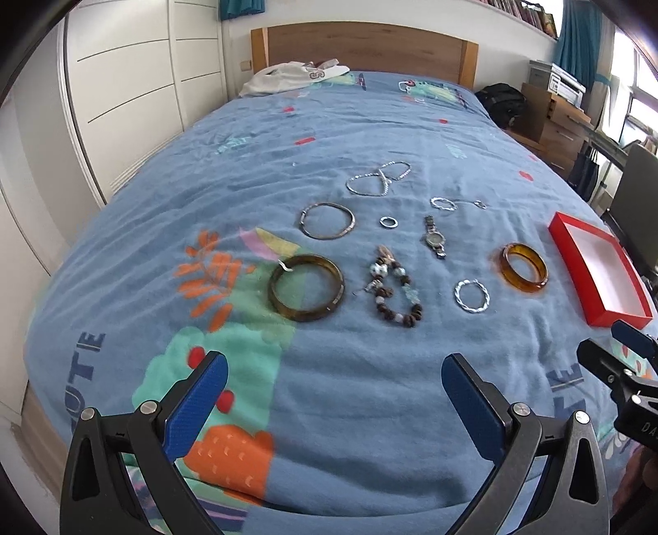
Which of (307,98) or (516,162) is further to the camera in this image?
(307,98)

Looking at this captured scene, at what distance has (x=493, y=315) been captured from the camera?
223mm

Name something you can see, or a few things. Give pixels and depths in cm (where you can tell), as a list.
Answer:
- beaded bracelet [394, 290]
- thin silver bangle [328, 220]
- dark green bangle [305, 287]
- silver chain [378, 178]
- small ring [389, 222]
- blue bedspread [329, 136]: 50.5 cm

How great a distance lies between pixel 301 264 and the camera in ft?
0.88

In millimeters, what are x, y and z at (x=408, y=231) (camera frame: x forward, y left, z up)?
(300, -92, 61)

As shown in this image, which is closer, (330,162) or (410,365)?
(410,365)

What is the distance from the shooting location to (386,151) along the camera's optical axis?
1.477 feet

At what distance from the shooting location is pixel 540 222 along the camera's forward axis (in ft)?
1.08

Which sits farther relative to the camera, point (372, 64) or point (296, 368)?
point (372, 64)

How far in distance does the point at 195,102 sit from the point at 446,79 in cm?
165.6

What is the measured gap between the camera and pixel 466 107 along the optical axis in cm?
98.8

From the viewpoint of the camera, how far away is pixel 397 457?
14.8cm

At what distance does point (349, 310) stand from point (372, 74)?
4.876ft

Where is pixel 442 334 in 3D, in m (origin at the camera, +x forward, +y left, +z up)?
(0.215, -0.100, -0.050)

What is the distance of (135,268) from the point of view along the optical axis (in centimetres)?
27.1

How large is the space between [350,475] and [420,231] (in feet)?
0.90

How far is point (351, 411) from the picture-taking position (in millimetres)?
174

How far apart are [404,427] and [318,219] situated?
249 millimetres
